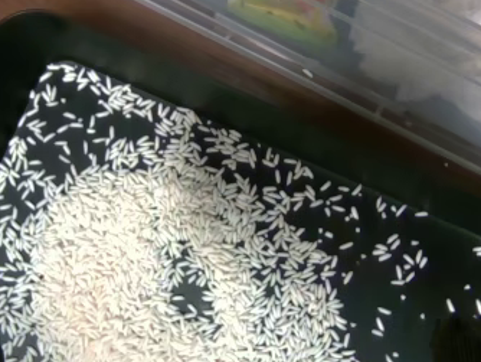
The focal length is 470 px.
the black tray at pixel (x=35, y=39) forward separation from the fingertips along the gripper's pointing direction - 151 mm
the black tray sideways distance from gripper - 82 mm to the left
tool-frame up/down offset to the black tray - 34 mm up
